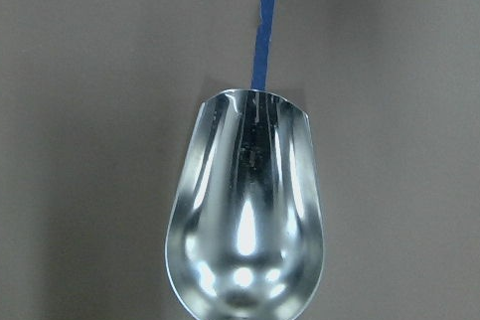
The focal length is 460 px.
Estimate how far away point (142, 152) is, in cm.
31.5
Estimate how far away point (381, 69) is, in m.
0.315
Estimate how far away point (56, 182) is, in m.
0.315
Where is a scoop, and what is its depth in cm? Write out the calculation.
Position in the image: (244, 226)
Opposite edges: (171, 211), (320, 211)
Size in pixels = 320 − 171 = 149 px
Physical size ≈ 9.5 cm
Depth = focal length × physical size / size in pixels = 460 × 9.5 / 149 = 29.3 cm
